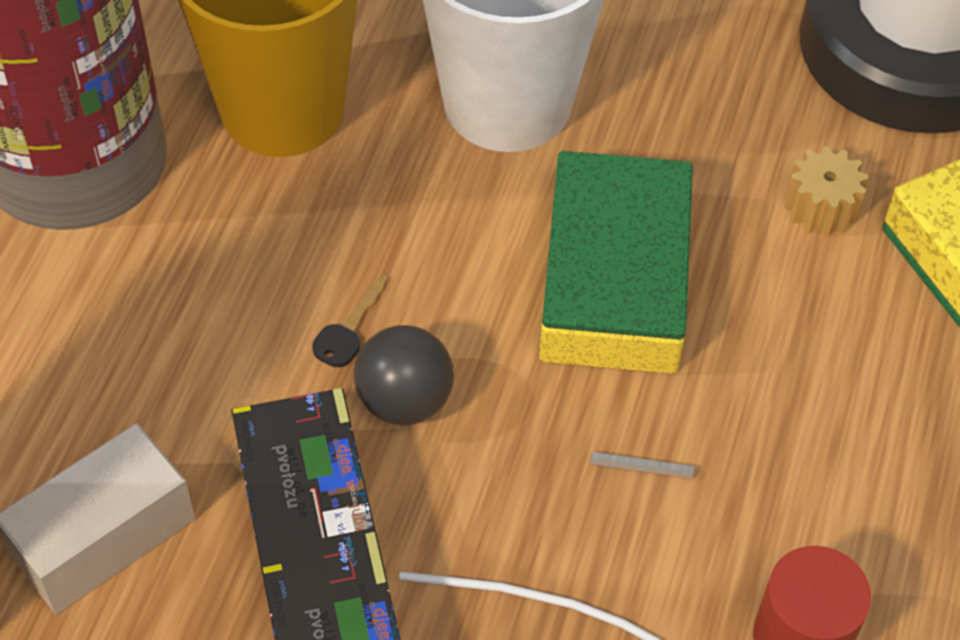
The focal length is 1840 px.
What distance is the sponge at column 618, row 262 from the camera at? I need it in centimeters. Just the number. 80.2
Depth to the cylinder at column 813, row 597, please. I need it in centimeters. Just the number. 70.5
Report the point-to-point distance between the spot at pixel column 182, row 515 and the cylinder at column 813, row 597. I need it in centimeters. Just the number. 25.7
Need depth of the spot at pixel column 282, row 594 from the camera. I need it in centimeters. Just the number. 71.0
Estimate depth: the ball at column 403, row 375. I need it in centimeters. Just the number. 76.1
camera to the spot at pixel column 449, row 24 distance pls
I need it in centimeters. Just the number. 80.4
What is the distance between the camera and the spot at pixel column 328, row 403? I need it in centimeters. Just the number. 75.7
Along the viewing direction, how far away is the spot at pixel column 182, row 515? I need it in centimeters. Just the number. 75.6
